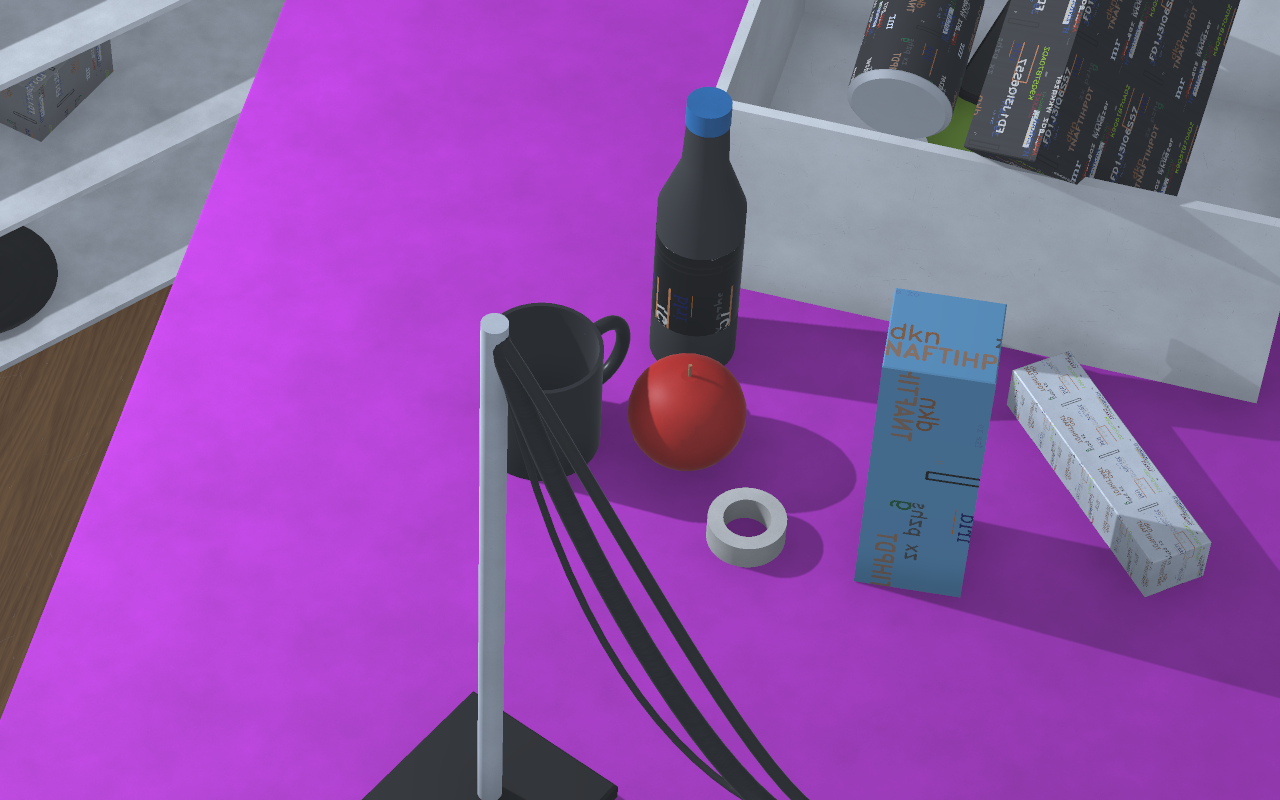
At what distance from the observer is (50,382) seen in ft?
11.63

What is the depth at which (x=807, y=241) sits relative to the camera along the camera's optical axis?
247.0 centimetres

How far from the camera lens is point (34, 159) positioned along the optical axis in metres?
3.49

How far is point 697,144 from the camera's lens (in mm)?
2322

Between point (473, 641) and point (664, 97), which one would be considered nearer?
point (473, 641)

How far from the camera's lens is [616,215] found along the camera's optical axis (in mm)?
2565

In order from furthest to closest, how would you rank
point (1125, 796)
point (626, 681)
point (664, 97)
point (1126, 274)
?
point (664, 97) → point (1126, 274) → point (1125, 796) → point (626, 681)

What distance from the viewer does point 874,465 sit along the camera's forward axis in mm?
2260

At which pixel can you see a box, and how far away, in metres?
(1108, 474), 2.371 metres

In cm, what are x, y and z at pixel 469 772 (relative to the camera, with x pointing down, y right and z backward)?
(23.1, -10.6, -221.8)

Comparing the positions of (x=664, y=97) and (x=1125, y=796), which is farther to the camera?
(x=664, y=97)

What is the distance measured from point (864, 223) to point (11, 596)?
1225 mm

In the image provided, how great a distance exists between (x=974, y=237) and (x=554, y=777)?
49.0 centimetres

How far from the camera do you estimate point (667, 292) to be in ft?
7.92

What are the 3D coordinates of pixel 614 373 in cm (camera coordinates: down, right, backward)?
(-1.8, -1.7, -243.3)

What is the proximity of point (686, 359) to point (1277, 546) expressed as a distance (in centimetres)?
41.4

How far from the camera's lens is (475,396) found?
244.5 cm

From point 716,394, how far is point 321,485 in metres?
0.27
